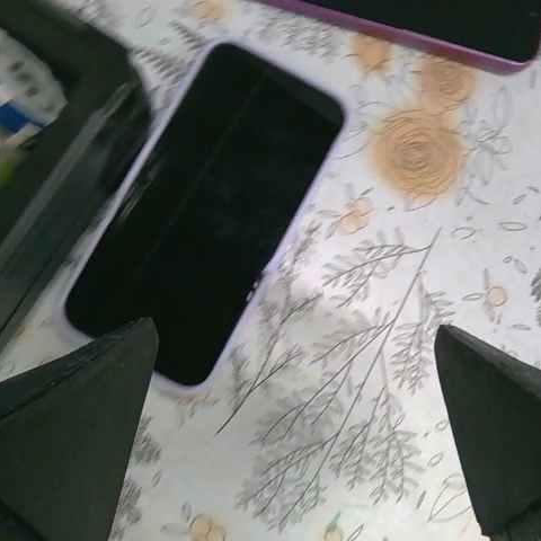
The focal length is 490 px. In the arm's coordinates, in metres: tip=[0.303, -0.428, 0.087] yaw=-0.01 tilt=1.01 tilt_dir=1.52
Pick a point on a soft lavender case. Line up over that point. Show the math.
Soft lavender case: at (167, 386)
Going straight down, the gripper lands at: (280, 339)
Offset right in the picture: about -0.048 m
Offset up in the picture: about -0.020 m
Picture right, in the arm's axes = (cos(yaw), sin(yaw)) = (cos(-0.01), sin(-0.01)) = (1.000, -0.010)
Picture up, in the arm's axes = (-sin(yaw), cos(yaw)) = (0.010, 1.000)
Move = offset right * picture right + offset up * picture up = -0.048 * (1.000, -0.010) + (-0.020) * (0.010, 1.000) = (-0.048, -0.020) m
New position = tip + move = (0.303, -0.428) + (-0.048, -0.020) = (0.255, -0.448) m
Length of the move = sqrt((-0.048)^2 + (-0.020)^2) = 0.052 m
Lined up to begin with (within 0.02 m)? 0.052 >= 0.02, so no
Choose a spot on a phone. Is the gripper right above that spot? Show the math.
Phone: at (191, 242)
Going straight down, the gripper lands at: (280, 339)
Offset right in the picture: about -0.040 m
Offset up in the picture: about 0.041 m
Picture right, in the arm's axes = (cos(yaw), sin(yaw)) = (cos(-0.01), sin(-0.01)) = (1.000, -0.010)
Picture up, in the arm's axes = (-sin(yaw), cos(yaw)) = (0.010, 1.000)
Move = offset right * picture right + offset up * picture up = -0.040 * (1.000, -0.010) + 0.041 * (0.010, 1.000) = (-0.040, 0.041) m
New position = tip + move = (0.303, -0.428) + (-0.040, 0.041) = (0.263, -0.387) m
Length of the move = sqrt((-0.040)^2 + 0.041^2) = 0.057 m
Lined up (within 0.02 m)? 0.057 >= 0.02, so no
